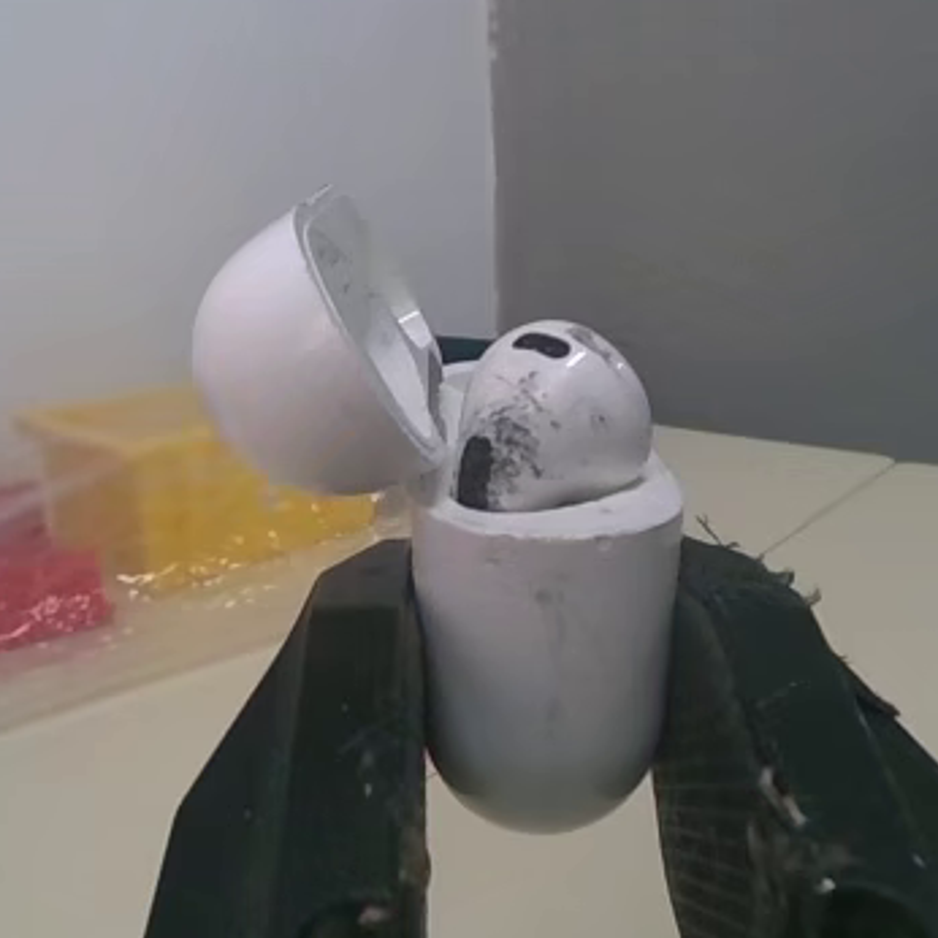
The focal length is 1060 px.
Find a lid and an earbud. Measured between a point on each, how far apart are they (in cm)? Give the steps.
Lid: pixel (318, 359), depth ≈ 7.0 cm
Earbud: pixel (554, 413), depth ≈ 7.5 cm
Gap in the image plane ≈ 1.6 cm
Depth gap = 7.5 - 7.0 = 0.5 cm
Total distance = √(gap in the image plane² + depth gap²) = √(1.6² + 0.5²) = 1.7 cm
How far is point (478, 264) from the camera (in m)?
0.939
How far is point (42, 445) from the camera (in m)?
0.530
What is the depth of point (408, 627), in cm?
7.8
